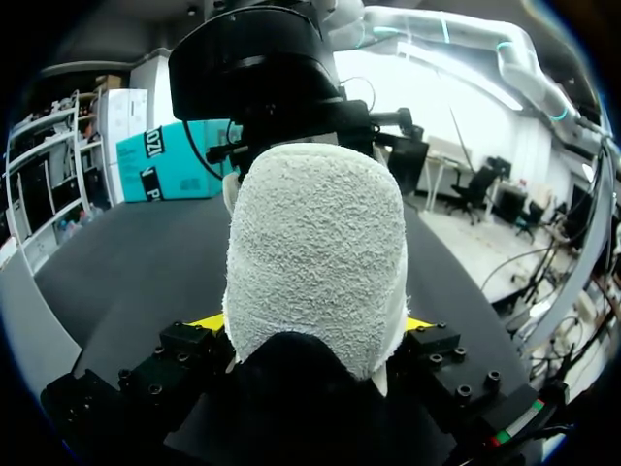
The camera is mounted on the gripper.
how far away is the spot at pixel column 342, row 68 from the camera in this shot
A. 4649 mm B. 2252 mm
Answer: B. 2252 mm
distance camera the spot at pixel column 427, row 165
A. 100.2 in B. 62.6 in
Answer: A. 100.2 in
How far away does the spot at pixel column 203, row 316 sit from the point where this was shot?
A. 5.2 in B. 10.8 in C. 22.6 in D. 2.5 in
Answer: A. 5.2 in
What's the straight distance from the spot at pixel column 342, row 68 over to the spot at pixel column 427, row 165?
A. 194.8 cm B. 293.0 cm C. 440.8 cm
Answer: A. 194.8 cm
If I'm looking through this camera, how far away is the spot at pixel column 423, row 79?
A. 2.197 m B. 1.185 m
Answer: A. 2.197 m
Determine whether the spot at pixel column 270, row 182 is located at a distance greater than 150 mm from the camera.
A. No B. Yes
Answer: A. No
